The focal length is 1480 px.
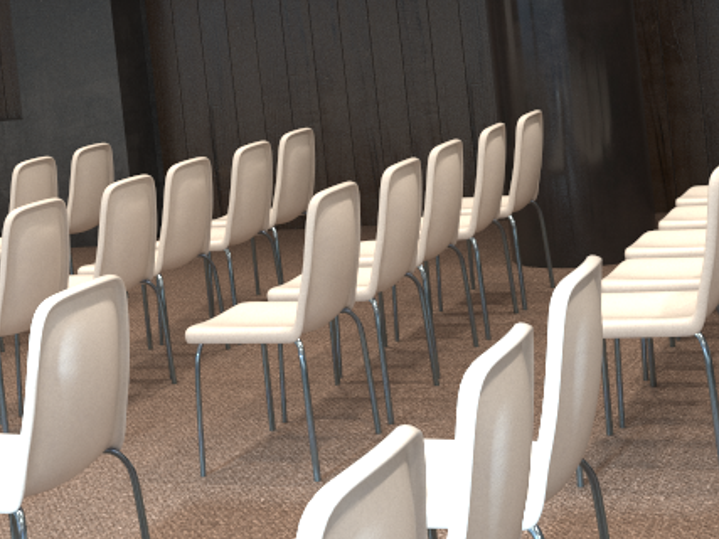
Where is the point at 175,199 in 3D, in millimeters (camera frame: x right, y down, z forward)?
(-784, -298, 6296)

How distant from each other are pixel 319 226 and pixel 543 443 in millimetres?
1952

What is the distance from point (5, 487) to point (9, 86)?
26.6 ft

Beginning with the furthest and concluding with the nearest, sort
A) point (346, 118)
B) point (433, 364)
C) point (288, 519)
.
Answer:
point (346, 118), point (433, 364), point (288, 519)

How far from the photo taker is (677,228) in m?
6.07

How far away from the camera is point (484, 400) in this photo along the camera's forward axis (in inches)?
92.6

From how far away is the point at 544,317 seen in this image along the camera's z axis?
6.80 metres

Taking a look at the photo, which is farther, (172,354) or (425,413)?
(172,354)

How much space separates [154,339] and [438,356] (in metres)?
1.59

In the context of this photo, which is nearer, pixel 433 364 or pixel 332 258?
pixel 332 258

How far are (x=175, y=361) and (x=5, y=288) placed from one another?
1550 millimetres

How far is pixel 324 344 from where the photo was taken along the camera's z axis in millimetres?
6697

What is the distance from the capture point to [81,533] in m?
4.51

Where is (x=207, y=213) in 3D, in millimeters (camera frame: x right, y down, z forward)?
(-680, -254, 6624)

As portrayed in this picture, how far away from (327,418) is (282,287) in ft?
1.64

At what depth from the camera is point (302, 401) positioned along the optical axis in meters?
5.76

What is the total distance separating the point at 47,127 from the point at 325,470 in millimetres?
6253

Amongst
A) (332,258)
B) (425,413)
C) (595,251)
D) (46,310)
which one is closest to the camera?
(46,310)

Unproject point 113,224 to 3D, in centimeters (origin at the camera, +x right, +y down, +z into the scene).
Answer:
(-96, -17, 575)

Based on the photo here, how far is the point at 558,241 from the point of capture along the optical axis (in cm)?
791

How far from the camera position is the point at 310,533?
176 centimetres

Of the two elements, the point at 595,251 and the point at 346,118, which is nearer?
the point at 595,251

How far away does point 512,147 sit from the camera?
799cm
